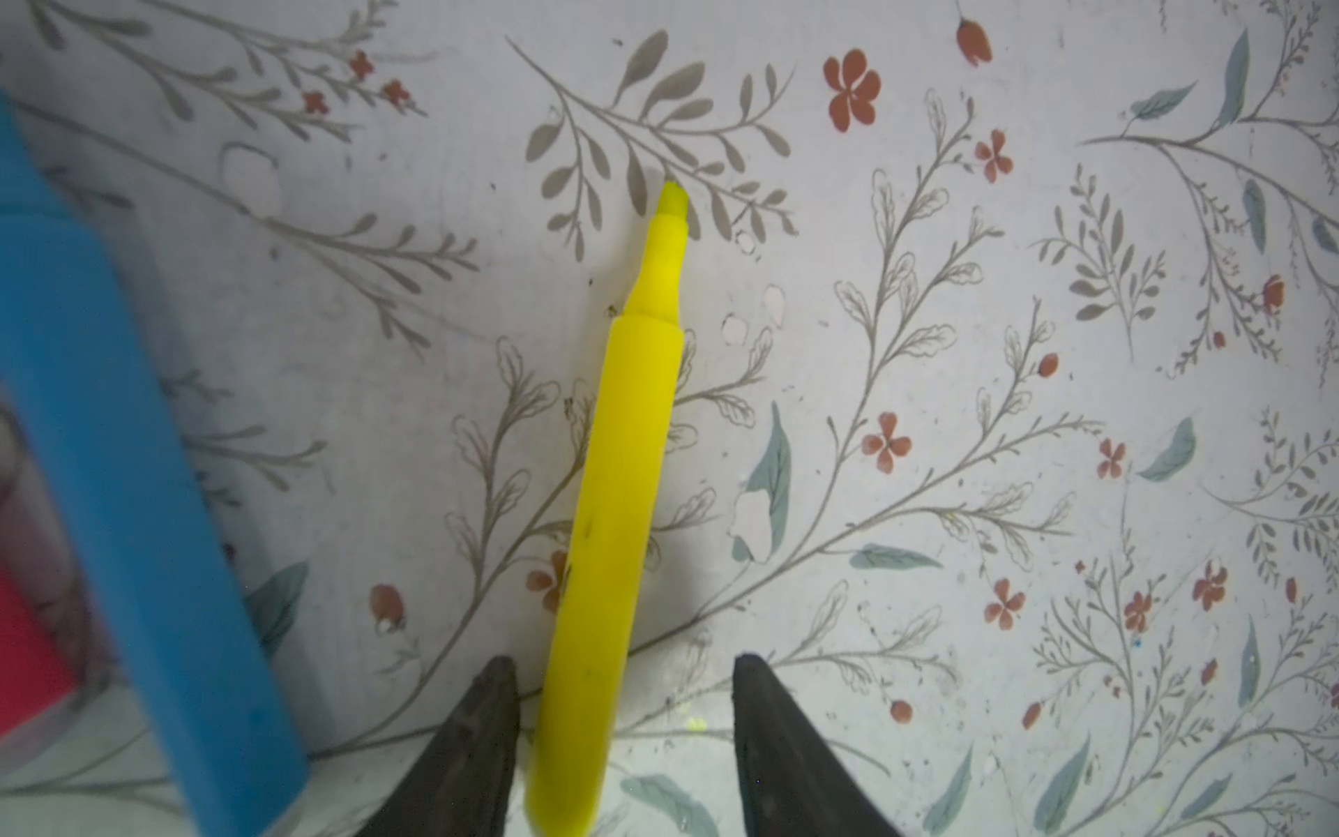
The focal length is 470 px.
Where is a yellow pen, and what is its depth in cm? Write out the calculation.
Position in the image: (593, 649)
Opposite edges: (577, 504), (651, 517)
Apparent size = √((651 - 577)² + (517 - 504)²) = 75 px
Real size ≈ 1.4 cm
Distance = focal length · real size / apparent size = 470 · 1.4 / 75 = 8.8 cm
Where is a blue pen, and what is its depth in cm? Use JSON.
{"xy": [81, 381], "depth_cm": 6.8}
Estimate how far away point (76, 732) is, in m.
0.08
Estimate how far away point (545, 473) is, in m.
0.10
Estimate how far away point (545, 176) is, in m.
0.09
